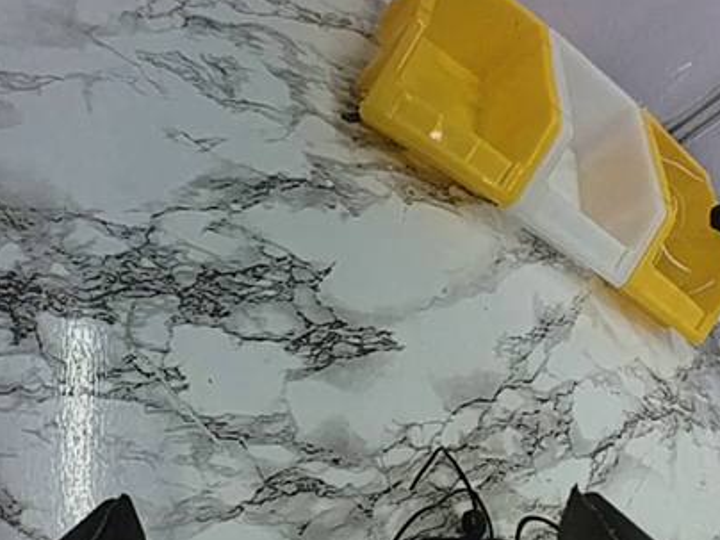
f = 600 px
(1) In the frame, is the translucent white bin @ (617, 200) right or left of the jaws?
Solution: right
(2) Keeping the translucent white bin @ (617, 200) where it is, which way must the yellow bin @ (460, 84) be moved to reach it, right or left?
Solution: right
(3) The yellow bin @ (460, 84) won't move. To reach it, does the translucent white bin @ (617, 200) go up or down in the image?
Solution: up
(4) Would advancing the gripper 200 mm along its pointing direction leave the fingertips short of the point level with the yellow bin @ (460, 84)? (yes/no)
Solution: yes
